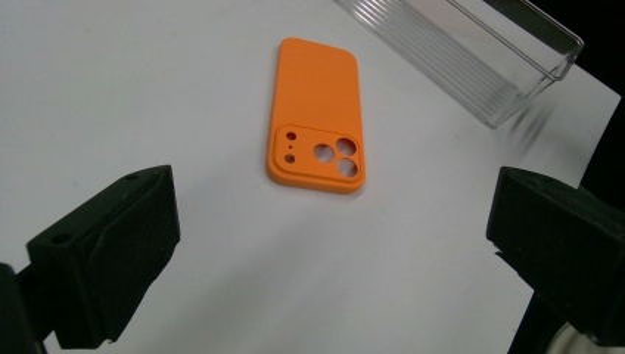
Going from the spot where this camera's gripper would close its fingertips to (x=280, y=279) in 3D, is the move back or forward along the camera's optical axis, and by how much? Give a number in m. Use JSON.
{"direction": "forward", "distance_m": 0.089}

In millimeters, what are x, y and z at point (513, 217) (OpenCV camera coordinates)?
(49, 10, 77)

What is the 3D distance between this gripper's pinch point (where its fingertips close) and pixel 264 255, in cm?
11.3

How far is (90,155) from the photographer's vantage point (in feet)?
0.677

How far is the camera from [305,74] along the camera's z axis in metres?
0.279

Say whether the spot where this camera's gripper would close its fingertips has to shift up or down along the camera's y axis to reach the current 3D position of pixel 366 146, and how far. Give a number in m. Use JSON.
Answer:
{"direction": "up", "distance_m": 0.028}

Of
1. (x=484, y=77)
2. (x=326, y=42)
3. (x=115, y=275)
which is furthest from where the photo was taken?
(x=484, y=77)

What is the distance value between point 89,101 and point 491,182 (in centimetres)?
33.5

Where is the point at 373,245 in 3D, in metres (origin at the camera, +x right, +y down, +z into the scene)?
(0.044, 0.049, 0.230)

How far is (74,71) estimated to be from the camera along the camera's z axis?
233 millimetres

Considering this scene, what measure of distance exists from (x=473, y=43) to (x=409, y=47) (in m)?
0.108

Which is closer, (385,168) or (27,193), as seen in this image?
(27,193)

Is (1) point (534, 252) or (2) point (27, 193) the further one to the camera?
(2) point (27, 193)

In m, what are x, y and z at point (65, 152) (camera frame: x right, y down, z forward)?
(-0.158, -0.016, 0.203)

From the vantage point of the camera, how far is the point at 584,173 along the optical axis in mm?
348

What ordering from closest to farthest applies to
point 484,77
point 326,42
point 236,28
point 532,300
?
point 532,300 < point 236,28 < point 326,42 < point 484,77

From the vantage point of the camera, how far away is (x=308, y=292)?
0.660 feet

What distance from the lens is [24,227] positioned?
17.6 cm

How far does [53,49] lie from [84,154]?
0.323ft

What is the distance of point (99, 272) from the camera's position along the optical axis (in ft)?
0.196

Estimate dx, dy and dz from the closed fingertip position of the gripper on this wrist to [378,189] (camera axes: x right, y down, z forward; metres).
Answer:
(0.042, 0.008, 0.143)

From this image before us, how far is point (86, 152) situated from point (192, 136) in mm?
67

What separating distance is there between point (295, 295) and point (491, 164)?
22.8cm

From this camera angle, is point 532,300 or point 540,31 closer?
point 532,300

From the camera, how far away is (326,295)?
0.203 meters

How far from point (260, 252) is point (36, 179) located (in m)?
0.141

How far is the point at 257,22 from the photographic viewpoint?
314 millimetres
